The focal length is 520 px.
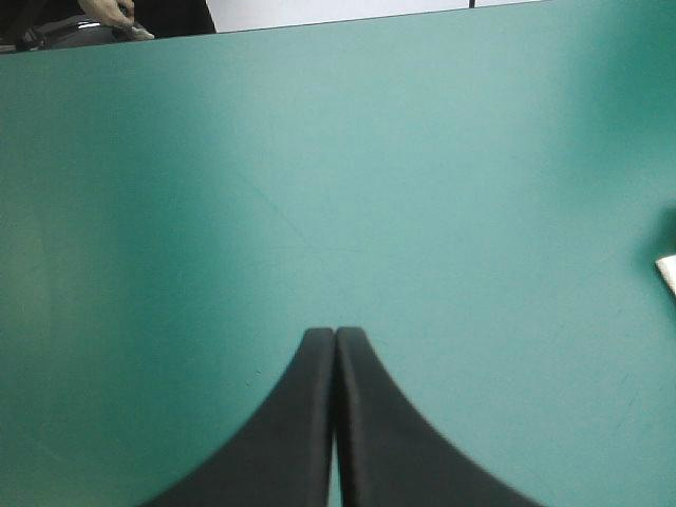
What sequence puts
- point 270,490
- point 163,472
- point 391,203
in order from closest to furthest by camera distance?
point 270,490, point 163,472, point 391,203

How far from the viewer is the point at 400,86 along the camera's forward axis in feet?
2.06

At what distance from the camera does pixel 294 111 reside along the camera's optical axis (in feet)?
1.96

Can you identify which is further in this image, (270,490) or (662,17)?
(662,17)

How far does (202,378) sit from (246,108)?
0.30m

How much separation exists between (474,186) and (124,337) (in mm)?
377

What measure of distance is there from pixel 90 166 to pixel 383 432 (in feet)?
1.77

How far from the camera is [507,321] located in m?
0.49

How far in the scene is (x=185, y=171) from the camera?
547mm

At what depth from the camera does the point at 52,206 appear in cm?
51.6

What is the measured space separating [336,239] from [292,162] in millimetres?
104

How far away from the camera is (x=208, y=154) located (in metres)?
0.56

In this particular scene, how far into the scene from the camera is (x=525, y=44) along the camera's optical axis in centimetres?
67.6

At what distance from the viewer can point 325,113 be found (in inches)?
23.56

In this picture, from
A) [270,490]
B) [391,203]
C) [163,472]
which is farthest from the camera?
[391,203]

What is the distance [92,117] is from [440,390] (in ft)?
1.50

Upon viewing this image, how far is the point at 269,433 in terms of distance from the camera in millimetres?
75

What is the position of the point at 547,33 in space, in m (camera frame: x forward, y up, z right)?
(0.689, 0.254, 0.279)

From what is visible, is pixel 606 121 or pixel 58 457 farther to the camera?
pixel 606 121

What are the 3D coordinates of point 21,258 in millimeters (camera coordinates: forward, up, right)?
(487, -28, -288)

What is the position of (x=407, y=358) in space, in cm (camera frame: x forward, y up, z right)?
(46.3, -11.6, 6.5)

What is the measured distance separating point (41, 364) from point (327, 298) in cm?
24.8
